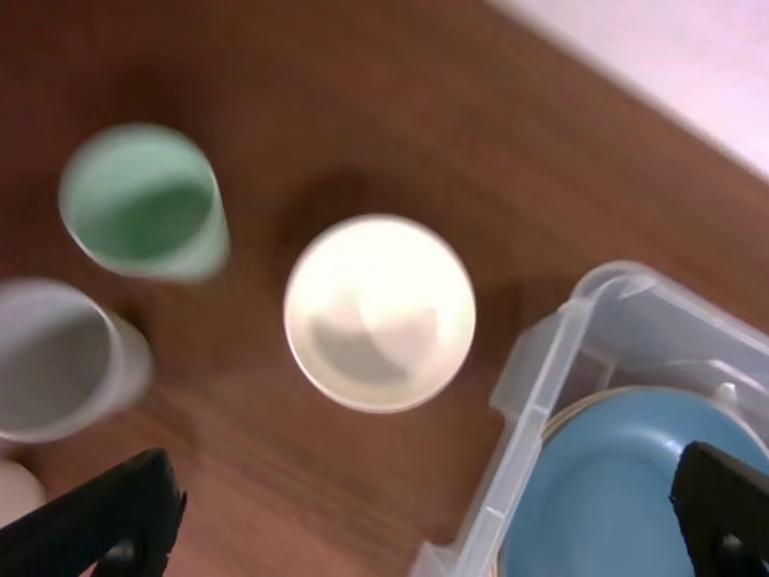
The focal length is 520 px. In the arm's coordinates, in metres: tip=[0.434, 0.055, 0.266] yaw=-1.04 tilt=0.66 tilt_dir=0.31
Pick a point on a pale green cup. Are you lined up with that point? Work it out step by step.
Pale green cup: pixel (140, 197)
Going straight down, the gripper lands at: (366, 413)
Error right in the picture ≈ -0.148 m
Error up in the picture ≈ 0.133 m
Picture right, in the arm's axes = (cos(yaw), sin(yaw)) = (cos(-1.04), sin(-1.04)) = (0.506, -0.862)
Picture up, in the arm's axes = (-sin(yaw), cos(yaw)) = (0.862, 0.506)
Move = error right × picture right + error up × picture up = -0.148 × (0.506, -0.862) + 0.133 × (0.862, 0.506) = (0.040, 0.195) m
Target = tip + move = (0.434, 0.055) + (0.040, 0.195) = (0.474, 0.250) m
Length of the move = √(0.040² + 0.195²) = 0.199 m
Lined up (within 0.02 m)? 0.199 ≥ 0.02, so no
